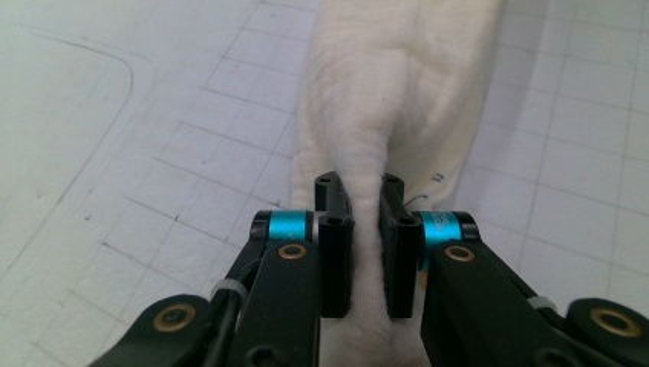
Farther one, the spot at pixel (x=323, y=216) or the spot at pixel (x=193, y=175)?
the spot at pixel (x=193, y=175)
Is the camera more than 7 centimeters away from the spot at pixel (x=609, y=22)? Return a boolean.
true
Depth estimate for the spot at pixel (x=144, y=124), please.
15.1 centimeters
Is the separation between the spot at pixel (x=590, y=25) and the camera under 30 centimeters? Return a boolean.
true
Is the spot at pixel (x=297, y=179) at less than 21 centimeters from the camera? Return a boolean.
true
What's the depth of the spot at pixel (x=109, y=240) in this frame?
13.0 centimeters
